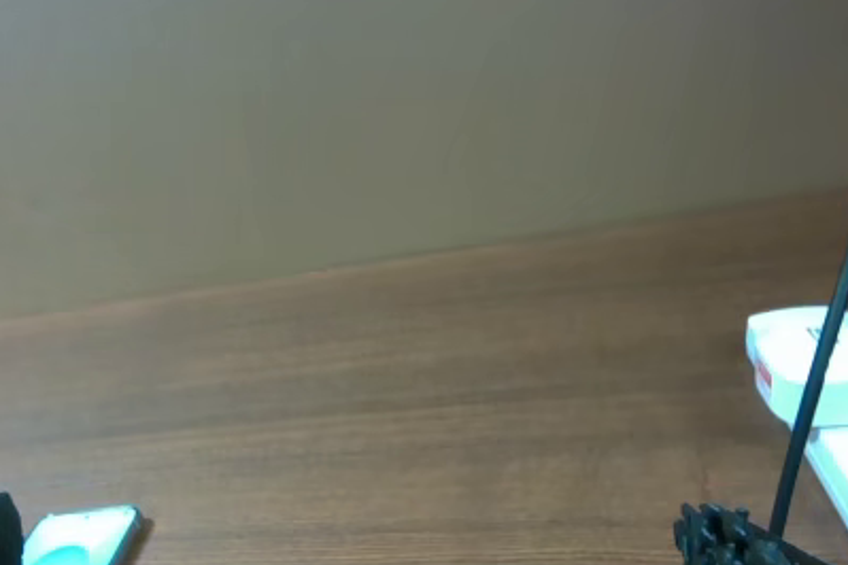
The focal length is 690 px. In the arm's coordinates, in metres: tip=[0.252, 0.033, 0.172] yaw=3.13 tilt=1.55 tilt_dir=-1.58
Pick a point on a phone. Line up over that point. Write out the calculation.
Phone: pixel (79, 540)
Where the gripper would land: below the picture
Offset right in the picture ≈ -0.199 m
Offset up in the picture ≈ 0.210 m
Picture right, in the arm's axes = (cos(yaw), sin(yaw)) = (cos(3.13), sin(3.13)) = (-1.000, 0.012)
Picture up, in the arm's axes = (-sin(yaw), cos(yaw)) = (-0.012, -1.000)
Move = offset right × picture right + offset up × picture up = -0.199 × (-1.000, 0.012) + 0.210 × (-0.012, -1.000) = (0.196, -0.212) m
Target = tip + move = (0.252, 0.033) + (0.196, -0.212) = (0.448, -0.179) m
Length of the move = √(0.196² + (-0.212)²) = 0.289 m
Lined up before moving (within 0.02 m)? 0.289 ≥ 0.02, so no
